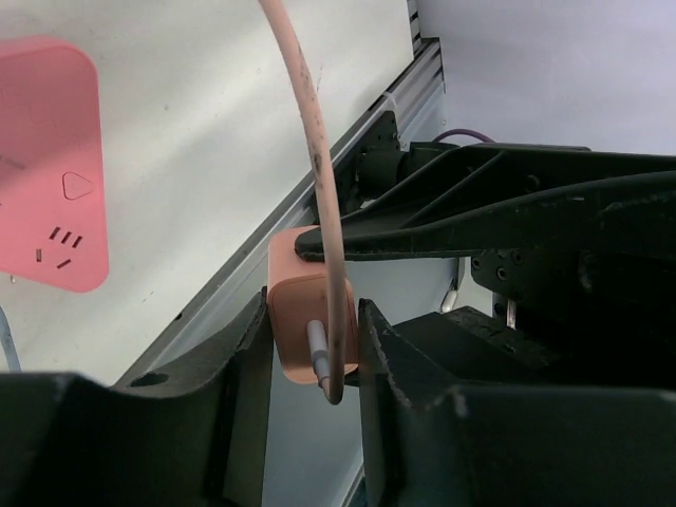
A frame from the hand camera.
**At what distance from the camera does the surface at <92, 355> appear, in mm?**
About 287 millimetres

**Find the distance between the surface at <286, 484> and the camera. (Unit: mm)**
About 551 millimetres

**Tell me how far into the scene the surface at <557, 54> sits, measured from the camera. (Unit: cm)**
About 57.5 centimetres

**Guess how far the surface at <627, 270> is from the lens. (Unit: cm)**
About 11.8 centimetres

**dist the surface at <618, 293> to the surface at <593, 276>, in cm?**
About 0.9 centimetres

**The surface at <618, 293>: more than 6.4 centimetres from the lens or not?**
Yep

